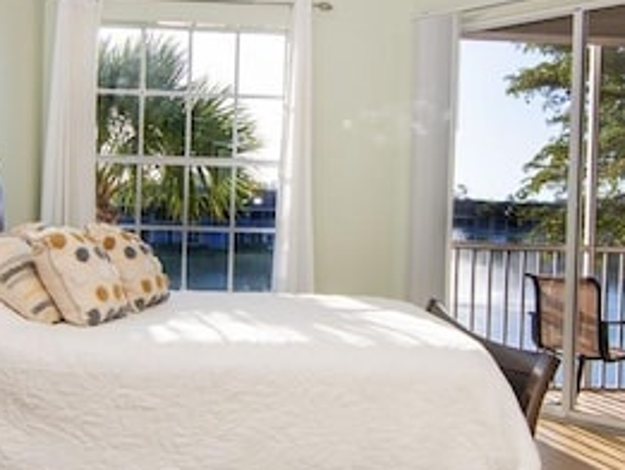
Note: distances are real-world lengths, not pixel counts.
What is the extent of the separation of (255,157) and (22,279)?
7.30 feet

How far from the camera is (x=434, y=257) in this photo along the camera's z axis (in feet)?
13.6

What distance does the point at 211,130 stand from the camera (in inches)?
165

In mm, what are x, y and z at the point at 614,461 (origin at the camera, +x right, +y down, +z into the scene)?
(1308, 984, 3225)

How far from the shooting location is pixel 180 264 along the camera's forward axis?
4.23 m

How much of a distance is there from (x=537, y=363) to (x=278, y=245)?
220 centimetres

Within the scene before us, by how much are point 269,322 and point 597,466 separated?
68.1 inches

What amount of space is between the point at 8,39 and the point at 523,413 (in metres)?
2.93

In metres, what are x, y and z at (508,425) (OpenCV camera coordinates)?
(0.51, 0.50, 1.94)

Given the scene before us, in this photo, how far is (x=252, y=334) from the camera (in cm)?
212

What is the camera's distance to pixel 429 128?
4.13 metres

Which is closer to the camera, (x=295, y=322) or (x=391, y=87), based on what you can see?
(x=295, y=322)

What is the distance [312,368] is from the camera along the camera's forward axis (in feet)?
6.40

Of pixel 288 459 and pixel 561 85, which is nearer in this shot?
pixel 288 459

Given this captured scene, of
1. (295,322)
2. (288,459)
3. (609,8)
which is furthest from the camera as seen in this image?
(609,8)

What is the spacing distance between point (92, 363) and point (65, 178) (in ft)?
7.34

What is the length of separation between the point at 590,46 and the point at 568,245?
102 cm

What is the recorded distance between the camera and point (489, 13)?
402cm

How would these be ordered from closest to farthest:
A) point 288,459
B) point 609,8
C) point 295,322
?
point 288,459, point 295,322, point 609,8

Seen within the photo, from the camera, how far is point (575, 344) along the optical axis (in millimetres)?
3854

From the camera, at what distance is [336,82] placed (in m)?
4.23

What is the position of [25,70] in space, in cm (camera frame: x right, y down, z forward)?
(-153, -87, 384)

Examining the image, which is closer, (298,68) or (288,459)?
(288,459)
